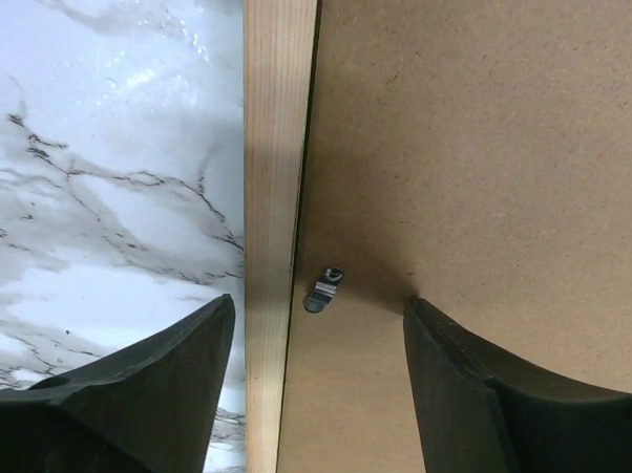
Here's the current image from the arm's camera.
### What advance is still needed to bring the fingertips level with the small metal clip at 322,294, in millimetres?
6 mm

